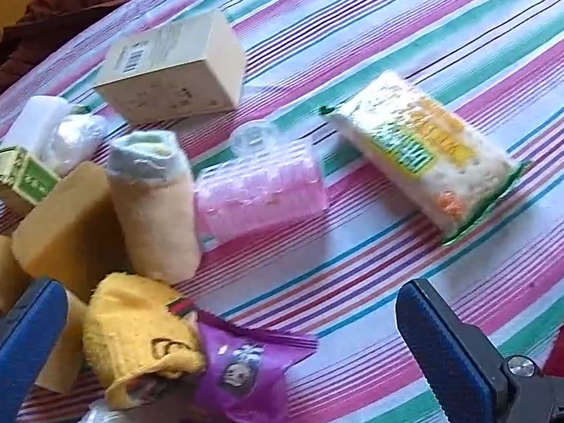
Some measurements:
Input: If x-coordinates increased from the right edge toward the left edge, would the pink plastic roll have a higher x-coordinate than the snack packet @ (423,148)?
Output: Yes
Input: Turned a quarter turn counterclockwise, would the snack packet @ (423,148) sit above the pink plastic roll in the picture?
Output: Yes
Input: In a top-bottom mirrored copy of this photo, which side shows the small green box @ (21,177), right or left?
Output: Left
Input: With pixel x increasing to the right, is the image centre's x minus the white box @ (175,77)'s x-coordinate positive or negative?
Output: Positive
